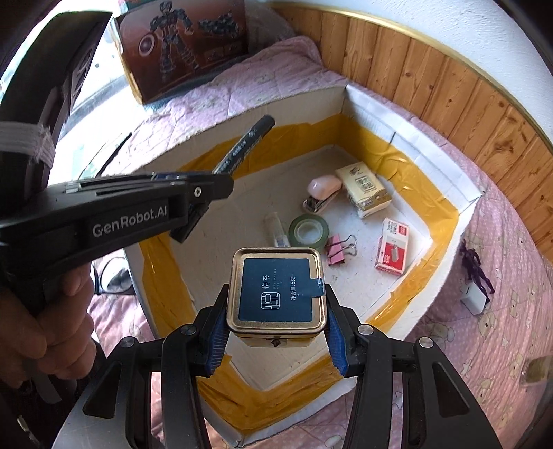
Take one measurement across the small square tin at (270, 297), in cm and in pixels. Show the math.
Real size: about 4.7 cm
Opposite edges: (228, 297), (325, 297)
Size in the image = 325 - 228 = 97 px
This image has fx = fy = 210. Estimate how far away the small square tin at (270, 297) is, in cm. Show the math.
Depth = focal length * real size / size in the image = 210 * 4.7 / 97 = 10.2 cm
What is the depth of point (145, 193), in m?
0.064
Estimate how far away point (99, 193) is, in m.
0.054
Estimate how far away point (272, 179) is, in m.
0.299
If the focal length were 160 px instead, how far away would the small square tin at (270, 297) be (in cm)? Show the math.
Depth = focal length * real size / size in the image = 160 * 4.7 / 97 = 7.8 cm
